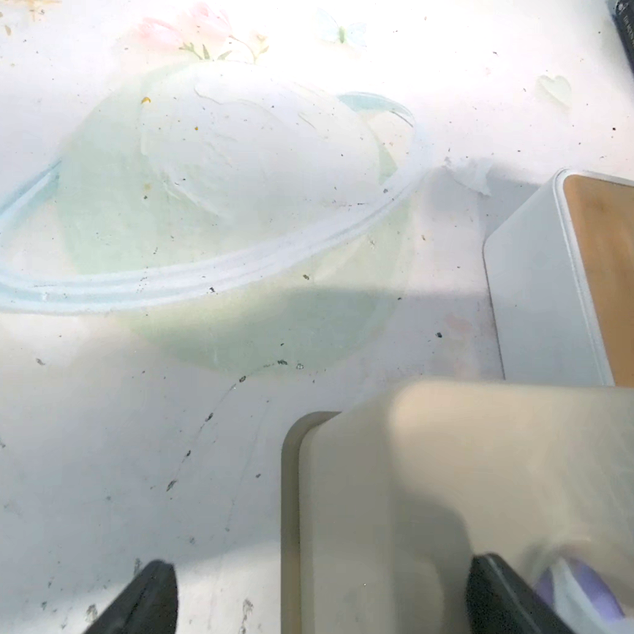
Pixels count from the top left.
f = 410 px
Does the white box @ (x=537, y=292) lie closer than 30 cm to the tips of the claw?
Yep
